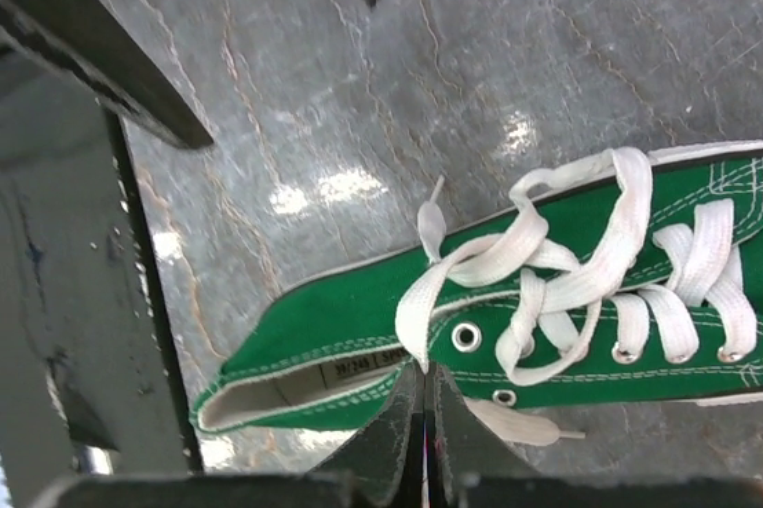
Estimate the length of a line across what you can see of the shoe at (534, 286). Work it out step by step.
True size ≈ 8.4 cm
Opposite edges: (515, 185), (557, 404)
Apparent size = √((557 - 515)² + (404 - 185)²) = 223 px
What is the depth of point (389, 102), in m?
0.237
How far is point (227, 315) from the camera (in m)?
0.261
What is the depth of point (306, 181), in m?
0.247
